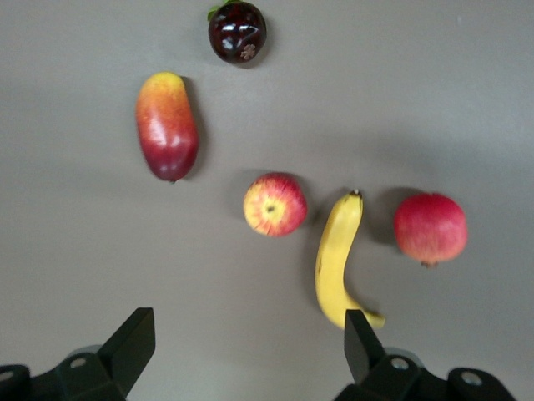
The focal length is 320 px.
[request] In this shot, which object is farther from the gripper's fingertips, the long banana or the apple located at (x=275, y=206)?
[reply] The long banana
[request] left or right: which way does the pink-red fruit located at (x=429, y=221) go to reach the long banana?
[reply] Left
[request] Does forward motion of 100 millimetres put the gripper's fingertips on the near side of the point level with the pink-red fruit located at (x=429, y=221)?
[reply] Yes
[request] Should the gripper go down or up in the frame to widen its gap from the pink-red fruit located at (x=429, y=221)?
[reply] Down
